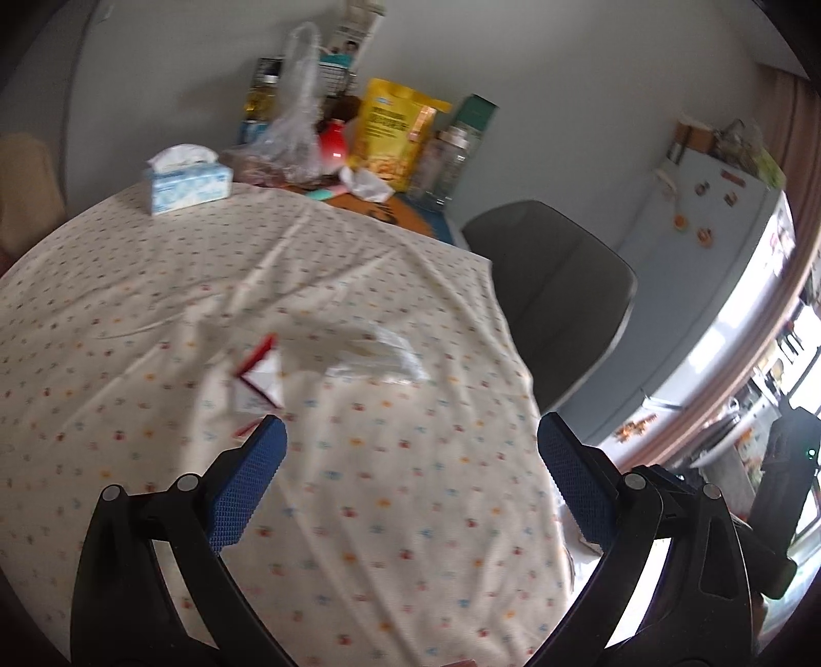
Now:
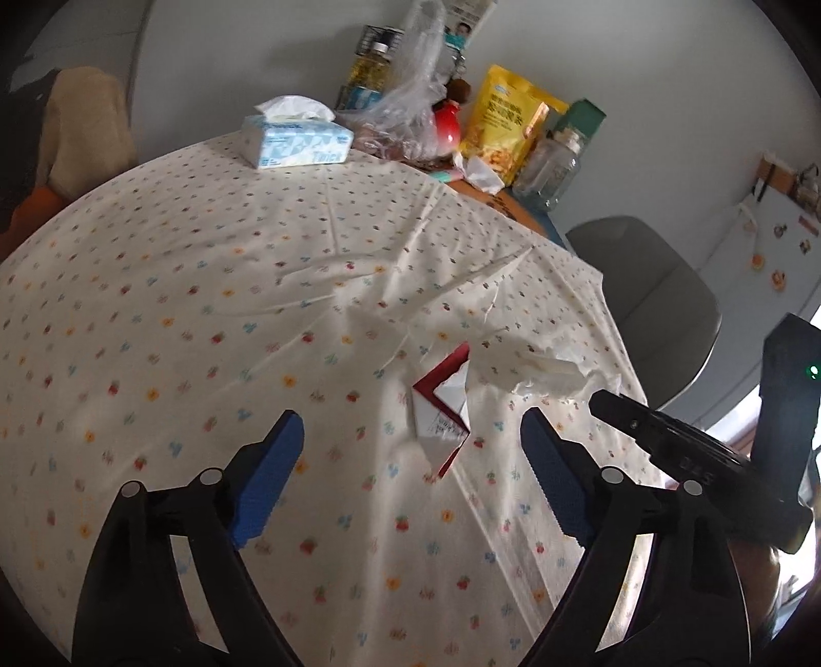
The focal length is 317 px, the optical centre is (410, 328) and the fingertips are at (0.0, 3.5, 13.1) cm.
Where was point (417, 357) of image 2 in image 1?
[241, 352]
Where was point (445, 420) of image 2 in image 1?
[256, 398]
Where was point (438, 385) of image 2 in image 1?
[247, 371]
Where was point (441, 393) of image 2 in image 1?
[253, 378]
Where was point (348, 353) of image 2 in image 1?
[191, 354]
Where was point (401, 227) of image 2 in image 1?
[262, 248]
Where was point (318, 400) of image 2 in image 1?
[167, 389]
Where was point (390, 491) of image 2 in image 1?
[204, 449]
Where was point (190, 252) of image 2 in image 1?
[96, 293]
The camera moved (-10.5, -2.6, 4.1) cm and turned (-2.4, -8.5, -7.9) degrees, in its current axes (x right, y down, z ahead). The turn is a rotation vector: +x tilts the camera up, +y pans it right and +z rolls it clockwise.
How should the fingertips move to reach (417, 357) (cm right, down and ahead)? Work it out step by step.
Same point in image 1: (241, 352)
Lens distortion: too large to triangulate
Estimated depth ≈ 20.7 cm
Right of the camera = (x - centre x) × depth / focal length = (417 - 410) × 20.7 / 317 = 0.5 cm
Down from the camera = (y - centre y) × depth / focal length = (357 - 328) × 20.7 / 317 = 1.9 cm
From the fingertips = (right, down, depth) - fingertips = (0.5, 1.9, 20.7) - (0.0, 3.5, 13.1) = (0.5, -1.6, 7.6) cm
Between the fingers? no
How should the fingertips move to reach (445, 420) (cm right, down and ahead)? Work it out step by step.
Same point in image 1: (256, 398)
Lens distortion: too large to triangulate
Estimated depth ≈ 18.1 cm
Right of the camera ≈ 2.1 cm
Down from the camera ≈ 5.4 cm
From the fingertips = (right, down, depth) - fingertips = (2.1, 5.4, 18.1) - (0.0, 3.5, 13.1) = (2.1, 1.9, 5.0) cm
Between the fingers? no
